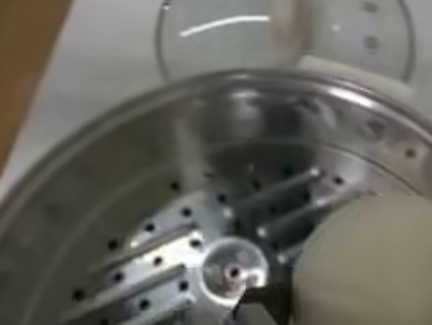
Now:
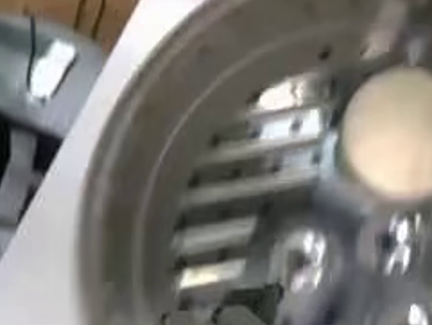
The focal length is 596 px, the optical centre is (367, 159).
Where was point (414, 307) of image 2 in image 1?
out of view
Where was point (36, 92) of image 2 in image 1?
out of view
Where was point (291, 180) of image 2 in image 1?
[160, 312]
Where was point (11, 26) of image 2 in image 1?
out of view
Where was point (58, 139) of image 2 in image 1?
out of view
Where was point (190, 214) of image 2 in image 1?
out of view
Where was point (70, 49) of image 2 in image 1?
out of view
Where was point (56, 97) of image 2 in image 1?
out of view
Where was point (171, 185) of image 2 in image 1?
out of view
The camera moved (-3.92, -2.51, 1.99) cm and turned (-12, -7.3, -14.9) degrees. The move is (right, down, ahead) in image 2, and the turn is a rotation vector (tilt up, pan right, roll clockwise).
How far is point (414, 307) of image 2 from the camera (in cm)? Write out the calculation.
In image 1: out of view, so can't triangulate
Estimated depth ≈ 34.1 cm
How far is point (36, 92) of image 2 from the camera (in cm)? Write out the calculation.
In image 1: out of view, so can't triangulate
Estimated depth ≈ 107.6 cm
